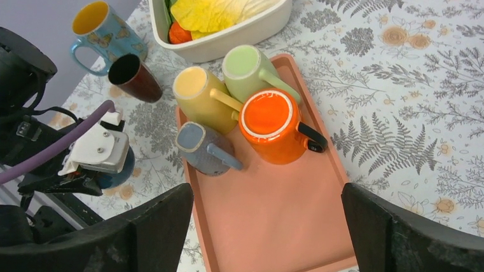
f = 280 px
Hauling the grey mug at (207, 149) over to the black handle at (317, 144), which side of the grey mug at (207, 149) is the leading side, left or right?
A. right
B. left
A.
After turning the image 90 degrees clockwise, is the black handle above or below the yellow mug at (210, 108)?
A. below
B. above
A.
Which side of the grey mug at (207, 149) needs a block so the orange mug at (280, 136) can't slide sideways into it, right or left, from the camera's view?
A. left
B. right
B.
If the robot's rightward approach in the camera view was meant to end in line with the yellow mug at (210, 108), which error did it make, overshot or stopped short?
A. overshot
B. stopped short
A.
